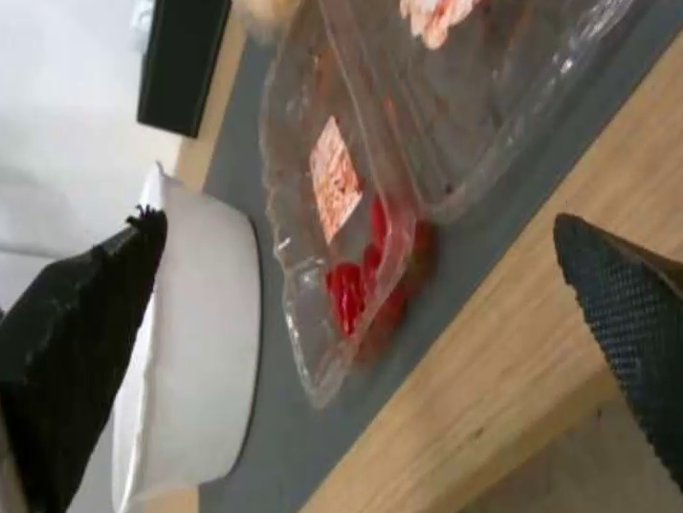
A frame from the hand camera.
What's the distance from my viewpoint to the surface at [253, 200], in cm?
44.4 centimetres
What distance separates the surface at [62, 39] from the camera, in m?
0.737 metres
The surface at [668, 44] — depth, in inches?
5.2 inches
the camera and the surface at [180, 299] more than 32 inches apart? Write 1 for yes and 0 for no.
0
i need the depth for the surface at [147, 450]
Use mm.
330 millimetres
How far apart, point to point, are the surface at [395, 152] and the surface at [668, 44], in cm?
11.2 centimetres
